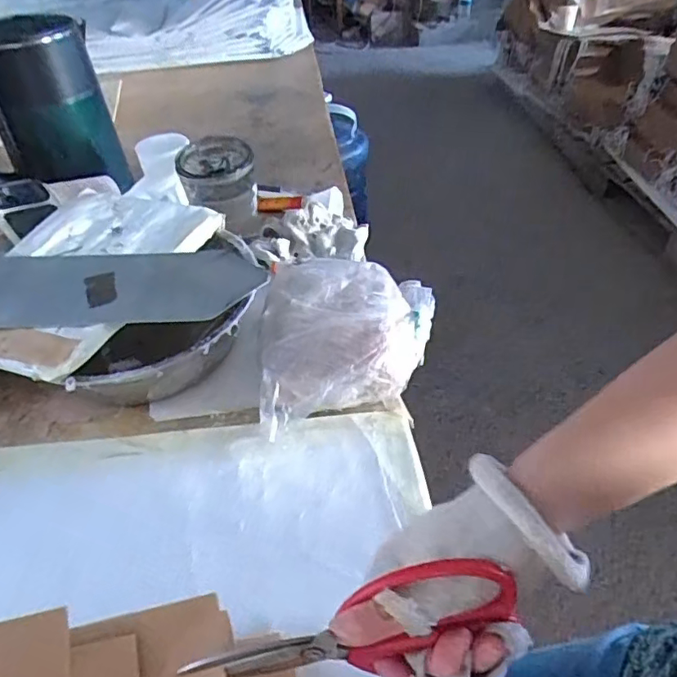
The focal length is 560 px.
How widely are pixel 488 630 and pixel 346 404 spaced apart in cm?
21.5

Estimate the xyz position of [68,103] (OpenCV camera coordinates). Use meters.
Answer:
(-0.335, -0.291, 0.694)

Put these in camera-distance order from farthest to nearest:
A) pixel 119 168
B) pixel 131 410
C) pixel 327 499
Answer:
1. pixel 119 168
2. pixel 131 410
3. pixel 327 499

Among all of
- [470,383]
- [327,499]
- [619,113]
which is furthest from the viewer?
[619,113]

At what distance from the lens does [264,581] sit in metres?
0.377

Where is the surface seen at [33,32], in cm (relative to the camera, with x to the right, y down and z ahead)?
(-34.8, -34.9, 63.9)

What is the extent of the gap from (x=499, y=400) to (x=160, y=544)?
103.0cm

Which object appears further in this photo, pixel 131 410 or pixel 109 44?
pixel 109 44

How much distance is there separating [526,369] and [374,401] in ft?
3.461

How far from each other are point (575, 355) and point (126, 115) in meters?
1.291

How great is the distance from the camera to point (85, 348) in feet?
1.417

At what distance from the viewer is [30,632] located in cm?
29.2

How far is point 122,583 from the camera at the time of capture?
0.387 metres

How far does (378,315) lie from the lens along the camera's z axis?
18.72 inches

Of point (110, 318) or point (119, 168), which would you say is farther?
point (119, 168)

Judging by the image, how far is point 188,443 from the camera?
460 mm

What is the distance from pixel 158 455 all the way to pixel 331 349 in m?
0.164

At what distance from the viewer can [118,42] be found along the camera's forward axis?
1.248 metres

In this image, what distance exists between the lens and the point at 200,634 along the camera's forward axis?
0.317 m

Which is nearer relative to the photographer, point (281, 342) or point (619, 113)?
point (281, 342)

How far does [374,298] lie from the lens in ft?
1.600

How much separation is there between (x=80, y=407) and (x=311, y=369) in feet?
0.716

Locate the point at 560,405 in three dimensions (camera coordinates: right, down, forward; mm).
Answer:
(524, 159, 1321)
